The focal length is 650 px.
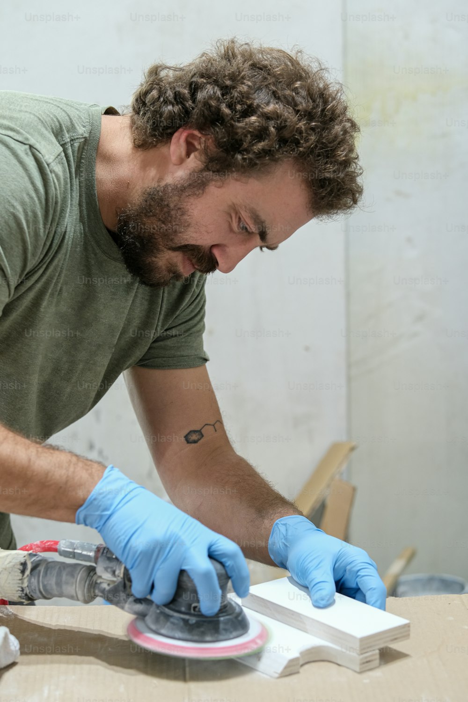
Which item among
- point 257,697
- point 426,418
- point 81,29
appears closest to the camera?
point 257,697

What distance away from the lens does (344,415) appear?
269cm

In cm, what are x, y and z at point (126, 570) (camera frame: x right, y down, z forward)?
(-17, 35, 103)

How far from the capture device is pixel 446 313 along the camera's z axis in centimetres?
269

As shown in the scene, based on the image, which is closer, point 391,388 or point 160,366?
point 160,366

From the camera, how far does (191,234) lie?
1.32 meters

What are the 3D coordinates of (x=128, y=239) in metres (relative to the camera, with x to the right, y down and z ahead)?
(-0.22, -0.23, 1.33)

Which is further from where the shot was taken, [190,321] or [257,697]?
[190,321]

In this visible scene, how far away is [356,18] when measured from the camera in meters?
2.54

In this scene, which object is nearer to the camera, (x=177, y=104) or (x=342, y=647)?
(x=342, y=647)

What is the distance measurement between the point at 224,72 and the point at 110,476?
80cm

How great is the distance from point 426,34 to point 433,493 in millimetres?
1856

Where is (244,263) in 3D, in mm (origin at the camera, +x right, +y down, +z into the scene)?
(39, -338, 2508)

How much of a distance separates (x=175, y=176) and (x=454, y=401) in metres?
1.84

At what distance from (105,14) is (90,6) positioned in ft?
0.19

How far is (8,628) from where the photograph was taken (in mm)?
1111

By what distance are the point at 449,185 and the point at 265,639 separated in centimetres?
213

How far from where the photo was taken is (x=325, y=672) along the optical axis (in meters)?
0.98

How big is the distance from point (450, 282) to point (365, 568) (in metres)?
1.73

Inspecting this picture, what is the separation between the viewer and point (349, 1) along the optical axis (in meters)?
2.52

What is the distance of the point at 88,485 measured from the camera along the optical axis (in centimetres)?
104

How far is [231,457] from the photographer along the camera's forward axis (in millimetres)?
1528

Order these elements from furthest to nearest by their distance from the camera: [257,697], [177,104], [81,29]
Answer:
[81,29]
[177,104]
[257,697]
